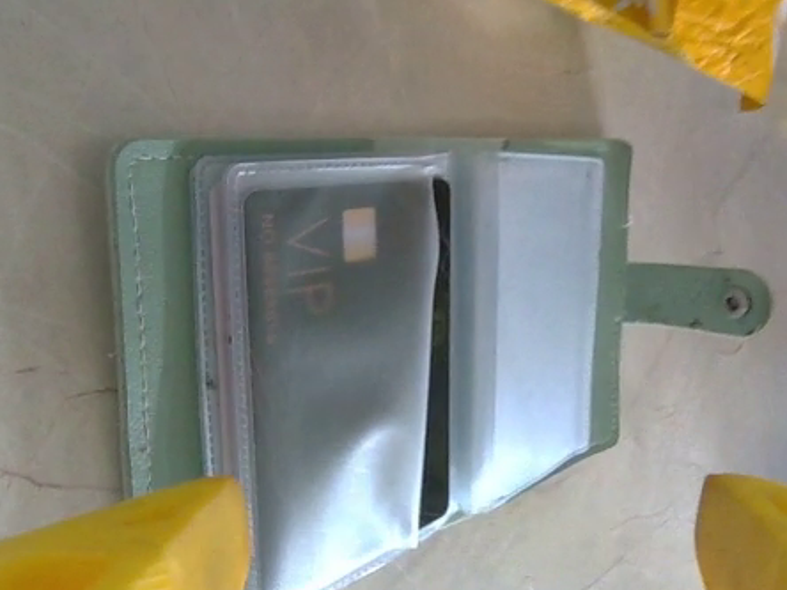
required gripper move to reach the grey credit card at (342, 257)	left 3 cm, then up 1 cm, then forward 6 cm
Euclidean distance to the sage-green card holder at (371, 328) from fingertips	7 cm
